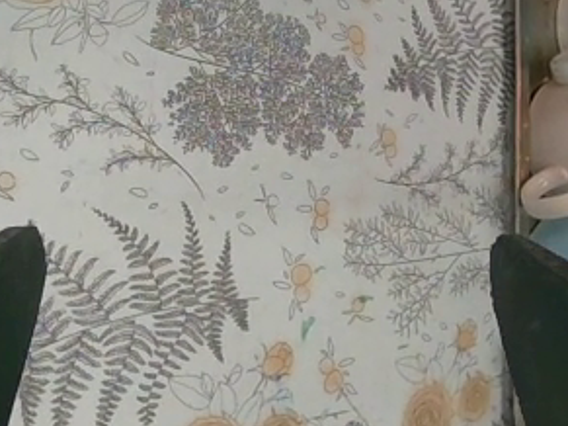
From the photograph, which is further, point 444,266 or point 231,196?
point 444,266

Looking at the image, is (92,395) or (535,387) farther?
(92,395)

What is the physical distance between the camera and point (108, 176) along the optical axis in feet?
1.084

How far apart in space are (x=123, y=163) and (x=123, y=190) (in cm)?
1.2

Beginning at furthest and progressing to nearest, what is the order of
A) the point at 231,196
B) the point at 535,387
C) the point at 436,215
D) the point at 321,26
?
the point at 436,215
the point at 321,26
the point at 231,196
the point at 535,387

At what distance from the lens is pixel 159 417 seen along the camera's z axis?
349 mm

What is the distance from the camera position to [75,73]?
320 millimetres

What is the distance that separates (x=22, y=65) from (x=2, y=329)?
20.2 cm

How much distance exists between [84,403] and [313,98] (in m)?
0.184

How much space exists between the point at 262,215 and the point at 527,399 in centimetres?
25.5

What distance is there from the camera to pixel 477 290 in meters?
0.474

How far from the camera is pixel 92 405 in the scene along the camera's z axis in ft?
1.083

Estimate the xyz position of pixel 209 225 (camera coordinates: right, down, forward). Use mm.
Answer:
(-35, 5, 361)

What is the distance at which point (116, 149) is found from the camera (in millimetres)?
332

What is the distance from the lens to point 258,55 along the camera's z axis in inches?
14.75

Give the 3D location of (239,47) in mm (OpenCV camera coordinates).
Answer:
(-22, -80, 367)

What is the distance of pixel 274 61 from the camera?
0.380m

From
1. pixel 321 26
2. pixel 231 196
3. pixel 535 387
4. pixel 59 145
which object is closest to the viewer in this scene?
pixel 535 387

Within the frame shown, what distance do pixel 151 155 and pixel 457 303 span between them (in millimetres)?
219

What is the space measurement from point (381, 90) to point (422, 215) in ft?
0.253

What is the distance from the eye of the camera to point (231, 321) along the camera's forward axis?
0.370m

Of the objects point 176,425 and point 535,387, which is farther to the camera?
point 176,425

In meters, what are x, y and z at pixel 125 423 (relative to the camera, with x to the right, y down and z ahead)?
(-0.069, 0.091, 0.339)
